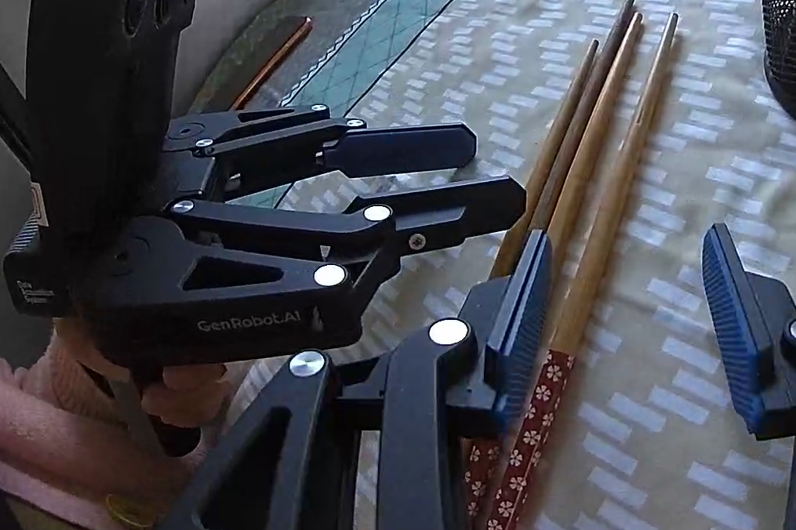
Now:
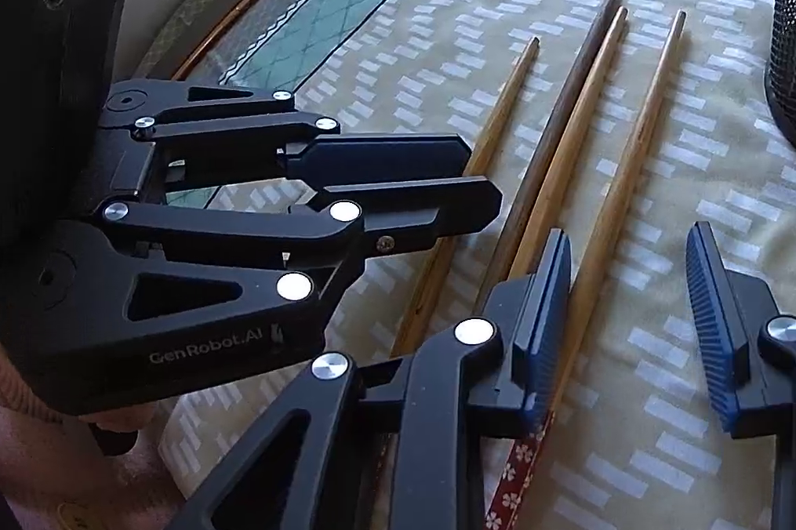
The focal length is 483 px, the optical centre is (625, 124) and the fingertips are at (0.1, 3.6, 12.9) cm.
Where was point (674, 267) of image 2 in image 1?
[688, 225]
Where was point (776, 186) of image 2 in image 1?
[775, 150]
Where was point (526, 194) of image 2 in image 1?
[556, 176]
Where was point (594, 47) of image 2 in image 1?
[613, 49]
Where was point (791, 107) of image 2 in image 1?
[784, 80]
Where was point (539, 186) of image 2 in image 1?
[567, 168]
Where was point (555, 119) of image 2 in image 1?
[580, 111]
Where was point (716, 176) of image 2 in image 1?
[722, 146]
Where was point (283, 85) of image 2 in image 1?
[335, 106]
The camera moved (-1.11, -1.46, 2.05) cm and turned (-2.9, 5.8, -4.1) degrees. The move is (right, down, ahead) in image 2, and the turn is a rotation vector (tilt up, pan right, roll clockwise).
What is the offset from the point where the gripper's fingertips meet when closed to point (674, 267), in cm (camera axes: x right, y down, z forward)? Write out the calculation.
In image 1: (688, 225)
Lens distortion: small
Without the rotation = (688, 225) rotated by (2.9, -5.8, 4.1) degrees = (632, 202)
Shift in y = 202 - 267 = -65 px
Pixels from centre = 202 - 124 = 78 px
Depth = (focal length × move down - pixels from centre × move ahead) / shift = (483 × (-1.46) - 78 × 2.05) / (-65) = (-705.18 - 159.9) / (-65) = -865.08 / (-65) = 13.3 cm
Right of the camera ≈ 1.4 cm
Down from the camera ≈ 4.1 cm
Offset = (right, down, depth) - fingertips = (1.4, 4.1, 13.3) - (0.1, 3.6, 12.9) = (1.3, 0.5, 0.4) cm
Between the fingers? yes
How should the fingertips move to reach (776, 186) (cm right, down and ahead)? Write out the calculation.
In image 1: (775, 150)
Lens distortion: small
Without the rotation = (775, 150) rotated by (2.9, -5.8, 4.1) degrees = (721, 134)
Shift in x = 721 - 776 = -55 px
Pixels from centre = 721 - 625 = 96 px
Depth = (focal length × move right - pixels from centre × move ahead) / shift = (483 × (-1.11) - 96 × 2.05) / (-55) = (-536.13 - 196.8) / (-55) = -732.93 / (-55) = 13.3 cm
Right of the camera ≈ 4.3 cm
Down from the camera ≈ 1.8 cm
Offset = (right, down, depth) - fingertips = (4.3, 1.8, 13.3) - (0.1, 3.6, 12.9) = (4.2, -1.8, 0.4) cm
Between the fingers? maybe
